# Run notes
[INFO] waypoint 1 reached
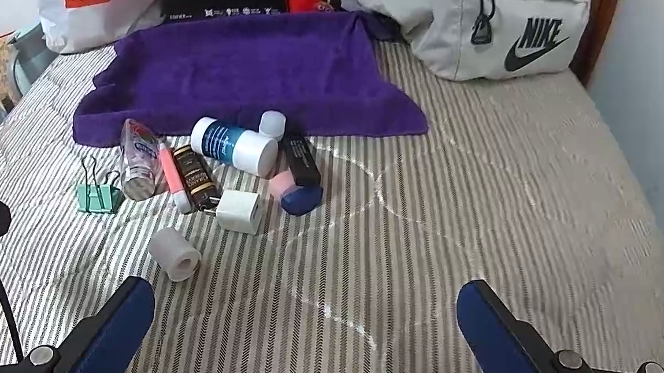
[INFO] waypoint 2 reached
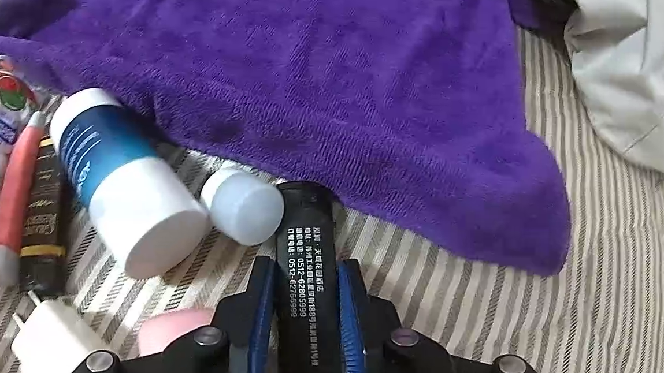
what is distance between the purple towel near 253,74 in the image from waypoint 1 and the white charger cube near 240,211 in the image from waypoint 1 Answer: 21.4 cm
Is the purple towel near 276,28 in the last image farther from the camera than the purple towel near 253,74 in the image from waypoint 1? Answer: No
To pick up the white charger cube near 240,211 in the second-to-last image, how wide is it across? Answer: 3.5 cm
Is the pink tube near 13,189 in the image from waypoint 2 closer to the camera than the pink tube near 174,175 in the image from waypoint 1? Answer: Yes
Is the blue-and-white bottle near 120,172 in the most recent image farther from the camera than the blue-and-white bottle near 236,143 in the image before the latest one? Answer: No
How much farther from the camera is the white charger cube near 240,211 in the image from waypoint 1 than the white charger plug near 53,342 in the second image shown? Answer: 18.0 cm
